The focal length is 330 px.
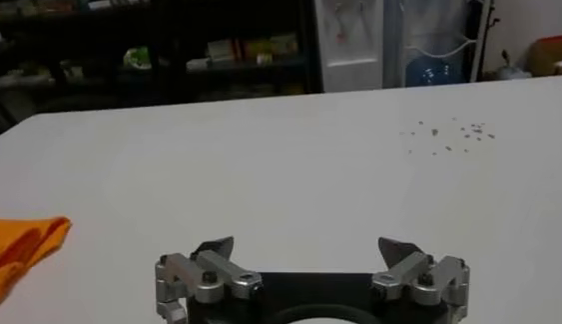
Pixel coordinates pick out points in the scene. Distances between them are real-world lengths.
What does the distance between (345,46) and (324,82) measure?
200mm

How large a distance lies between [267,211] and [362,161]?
0.144m

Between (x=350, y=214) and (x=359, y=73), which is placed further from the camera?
(x=359, y=73)

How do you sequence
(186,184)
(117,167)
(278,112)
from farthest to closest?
(278,112)
(117,167)
(186,184)

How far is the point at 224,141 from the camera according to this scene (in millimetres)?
532

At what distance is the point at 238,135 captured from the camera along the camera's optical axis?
0.539m

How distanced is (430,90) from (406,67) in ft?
3.975

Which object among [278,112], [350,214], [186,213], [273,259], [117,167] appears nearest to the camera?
[273,259]

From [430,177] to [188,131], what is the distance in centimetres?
40.3

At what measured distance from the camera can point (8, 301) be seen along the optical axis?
1.134ft

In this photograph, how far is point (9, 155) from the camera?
0.628m

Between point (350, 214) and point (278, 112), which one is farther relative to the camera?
point (278, 112)

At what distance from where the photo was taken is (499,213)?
0.322 meters

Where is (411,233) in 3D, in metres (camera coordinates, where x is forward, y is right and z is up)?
(0.323, 0.131, -0.072)

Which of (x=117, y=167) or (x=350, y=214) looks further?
(x=117, y=167)

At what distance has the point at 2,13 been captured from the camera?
2.037 meters

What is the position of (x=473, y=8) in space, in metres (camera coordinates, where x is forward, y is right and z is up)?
(1.593, 0.962, 0.765)

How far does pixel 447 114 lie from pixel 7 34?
2248 millimetres

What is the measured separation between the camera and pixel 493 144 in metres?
0.410

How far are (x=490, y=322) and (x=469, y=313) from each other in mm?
15

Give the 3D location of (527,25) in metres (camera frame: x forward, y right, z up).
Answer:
(1.704, 1.325, 0.732)

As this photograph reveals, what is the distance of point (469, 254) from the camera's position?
0.292 meters

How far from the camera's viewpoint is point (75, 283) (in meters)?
0.348
